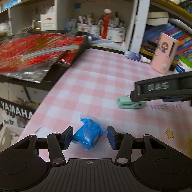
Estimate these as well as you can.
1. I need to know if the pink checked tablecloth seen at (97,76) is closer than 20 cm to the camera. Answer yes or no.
no
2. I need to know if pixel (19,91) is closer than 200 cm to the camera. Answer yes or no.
yes
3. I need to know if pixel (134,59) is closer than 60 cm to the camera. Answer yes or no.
yes
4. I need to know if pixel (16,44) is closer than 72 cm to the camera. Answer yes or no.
yes
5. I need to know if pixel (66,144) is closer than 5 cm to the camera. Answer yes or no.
no
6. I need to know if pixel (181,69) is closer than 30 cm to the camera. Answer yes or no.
no
